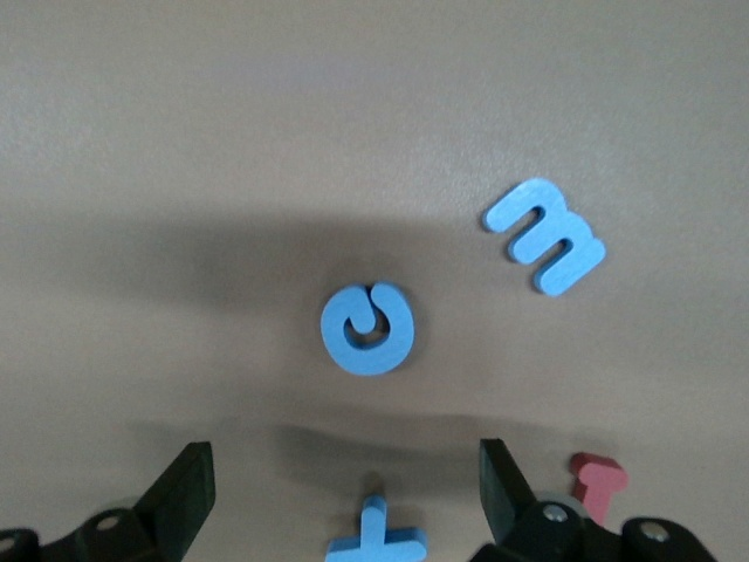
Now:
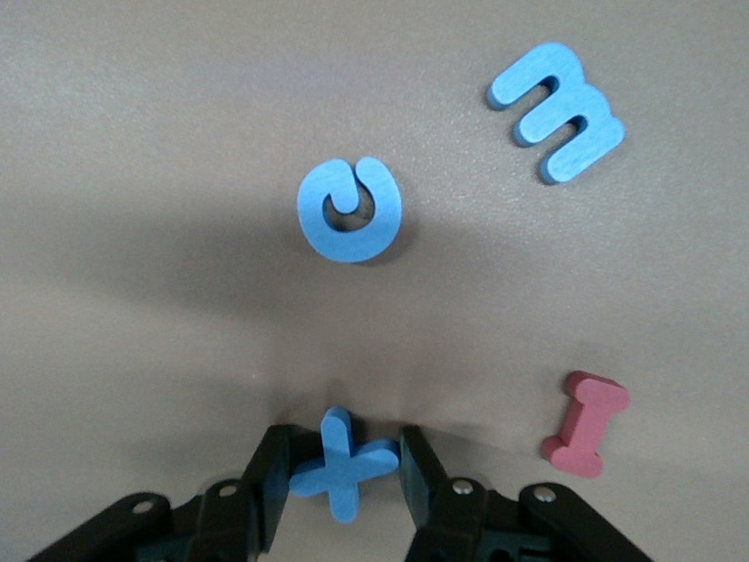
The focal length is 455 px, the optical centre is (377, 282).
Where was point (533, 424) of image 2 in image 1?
hidden
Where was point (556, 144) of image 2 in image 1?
[546, 259]
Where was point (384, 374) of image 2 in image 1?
[407, 465]
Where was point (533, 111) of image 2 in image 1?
[524, 236]
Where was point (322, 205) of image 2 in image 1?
[343, 327]
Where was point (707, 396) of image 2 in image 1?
[699, 469]
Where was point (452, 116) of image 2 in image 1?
[452, 240]
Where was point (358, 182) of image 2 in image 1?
[374, 306]
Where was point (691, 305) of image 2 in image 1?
[677, 390]
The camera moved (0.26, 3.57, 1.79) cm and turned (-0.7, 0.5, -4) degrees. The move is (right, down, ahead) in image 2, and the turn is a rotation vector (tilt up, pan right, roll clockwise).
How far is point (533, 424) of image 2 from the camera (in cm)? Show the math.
Same point in image 1: hidden, so can't triangulate
Estimated depth ≈ 14.7 cm
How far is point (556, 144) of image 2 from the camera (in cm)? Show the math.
Same point in image 1: (546, 259)
Lens distortion: small
Without the rotation = (546, 259) rotated by (0.7, -0.5, 4) degrees = (543, 265)
Parallax in y = 265 − 144 = 121 px
Pixels from centre = 265 − 282 = -17 px
Depth = (focal length × move down − pixels from centre × move ahead) ÷ parallax = (455 × 3.57 − (-17) × 1.79) ÷ 121 = (1624.35 − (-30.43)) ÷ 121 = 1654.78 ÷ 121 = 13.7 cm
